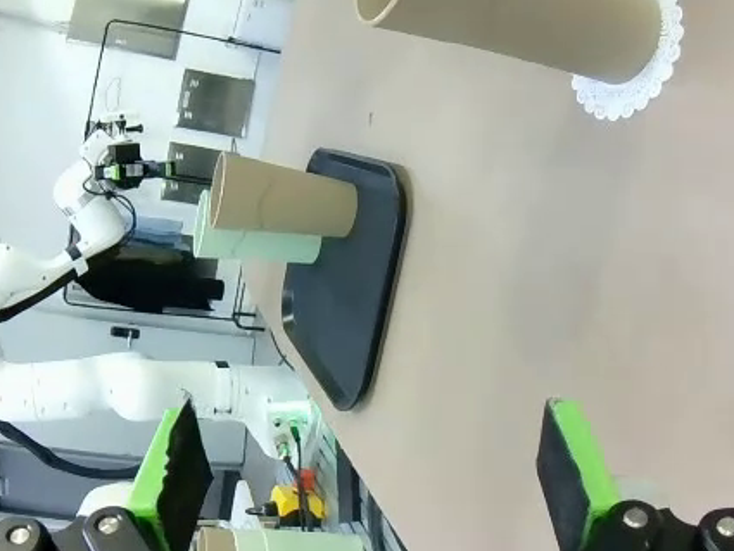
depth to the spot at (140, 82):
157 inches.
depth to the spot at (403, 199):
23 inches.
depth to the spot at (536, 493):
15 inches.
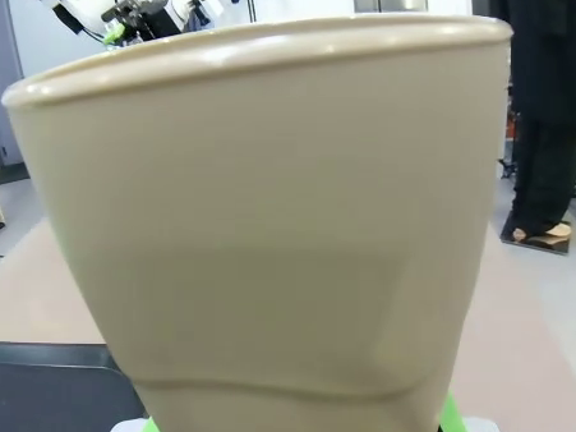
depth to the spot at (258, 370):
3 inches.
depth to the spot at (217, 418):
3 inches.
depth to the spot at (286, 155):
2 inches.
